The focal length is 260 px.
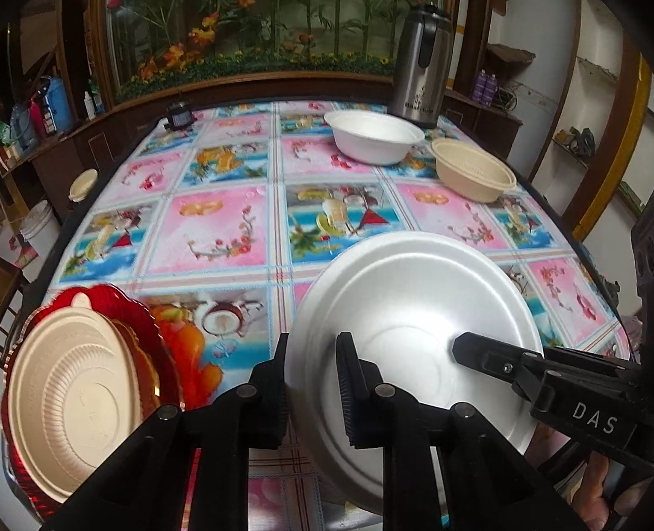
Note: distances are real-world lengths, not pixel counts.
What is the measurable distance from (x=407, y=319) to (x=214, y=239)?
0.198 metres

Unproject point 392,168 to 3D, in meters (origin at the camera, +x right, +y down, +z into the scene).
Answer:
(0.097, -0.143, 0.364)

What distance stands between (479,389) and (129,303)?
229 millimetres

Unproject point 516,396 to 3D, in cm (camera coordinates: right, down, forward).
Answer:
(10.2, 6.8, 10.0)

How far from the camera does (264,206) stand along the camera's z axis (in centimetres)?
28.4

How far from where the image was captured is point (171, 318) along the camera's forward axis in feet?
0.611

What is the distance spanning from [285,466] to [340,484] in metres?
0.078

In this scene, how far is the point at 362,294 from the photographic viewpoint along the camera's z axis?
0.421ft

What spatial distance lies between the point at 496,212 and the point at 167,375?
16.73 inches

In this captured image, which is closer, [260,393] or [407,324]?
[260,393]

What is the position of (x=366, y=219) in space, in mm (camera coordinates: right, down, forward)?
(43, -50, 282)

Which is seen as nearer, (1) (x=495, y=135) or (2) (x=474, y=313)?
(2) (x=474, y=313)

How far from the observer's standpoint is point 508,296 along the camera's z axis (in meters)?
0.121

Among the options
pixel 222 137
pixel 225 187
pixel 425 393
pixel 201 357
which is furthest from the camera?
pixel 222 137

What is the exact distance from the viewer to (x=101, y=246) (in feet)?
0.752

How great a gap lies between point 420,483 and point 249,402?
5.5cm

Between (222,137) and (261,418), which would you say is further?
(222,137)

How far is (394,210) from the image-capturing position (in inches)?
11.74

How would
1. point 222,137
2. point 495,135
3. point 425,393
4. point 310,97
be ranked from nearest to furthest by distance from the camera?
point 425,393 → point 222,137 → point 310,97 → point 495,135

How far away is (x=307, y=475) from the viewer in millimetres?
124

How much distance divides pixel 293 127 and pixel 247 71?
36.47 inches

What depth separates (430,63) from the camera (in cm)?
39.5

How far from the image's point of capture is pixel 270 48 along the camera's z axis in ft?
3.093
